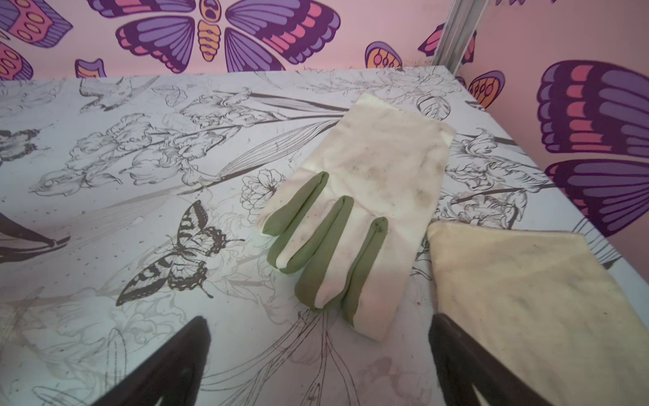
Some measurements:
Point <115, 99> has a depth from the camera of 31.6 cm.
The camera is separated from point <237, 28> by 36.0 cm.
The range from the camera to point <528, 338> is 14.7 cm.
